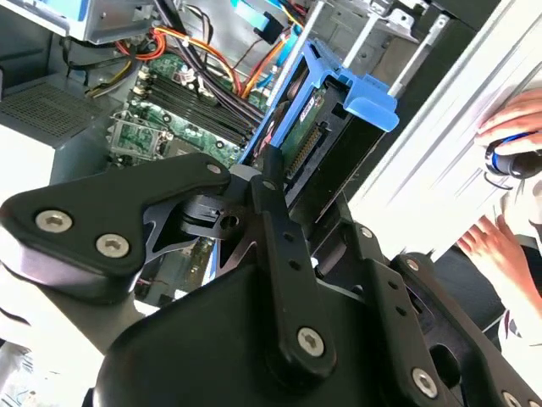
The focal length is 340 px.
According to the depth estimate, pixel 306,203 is 136 millimeters from the camera.
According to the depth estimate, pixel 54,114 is 347 millimeters from the camera.
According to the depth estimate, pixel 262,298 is 75 millimeters from the camera.
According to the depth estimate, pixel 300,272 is 80 millimeters from the camera.
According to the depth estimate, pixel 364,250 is 112 millimeters from the camera.
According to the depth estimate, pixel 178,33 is 300 millimeters from the camera.
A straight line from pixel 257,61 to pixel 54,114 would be 233 millimeters long.
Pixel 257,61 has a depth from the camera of 407 millimeters.
